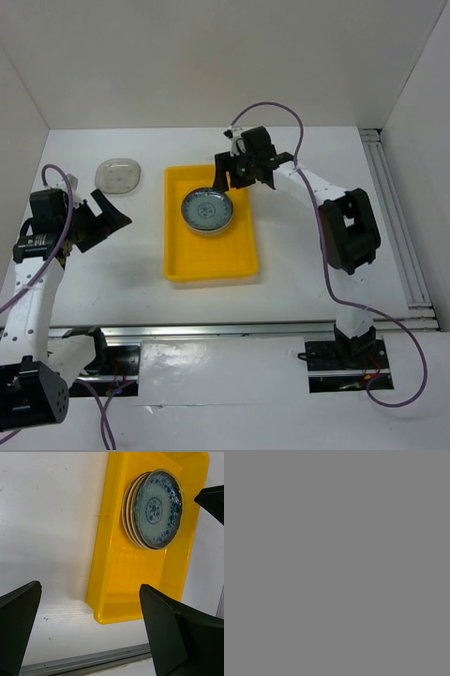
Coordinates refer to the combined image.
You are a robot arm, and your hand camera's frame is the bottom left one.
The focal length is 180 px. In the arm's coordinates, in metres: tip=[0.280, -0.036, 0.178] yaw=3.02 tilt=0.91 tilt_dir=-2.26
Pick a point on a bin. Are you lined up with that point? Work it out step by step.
Bin: at (120, 569)
Where the gripper would land if lowered straight down: (32, 561)
Offset right in the image ≈ 0.181 m
Offset up in the image ≈ -0.028 m
Image right, in the arm's axes = (cos(yaw), sin(yaw)) = (cos(3.02), sin(3.02)) = (-0.993, 0.121)
Image up, in the arm's axes = (-sin(yaw), cos(yaw)) = (-0.121, -0.993)
Move = offset right × image right + offset up × image up = 0.181 × (-0.993, 0.121) + (-0.028) × (-0.121, -0.993) = (-0.176, 0.050) m
New position = tip + move = (0.280, -0.036) + (-0.176, 0.050) = (0.104, 0.014) m
Distance to move = √((-0.176)² + 0.050²) = 0.183 m
Lined up (within 0.02 m)? 0.183 ≥ 0.02, so no
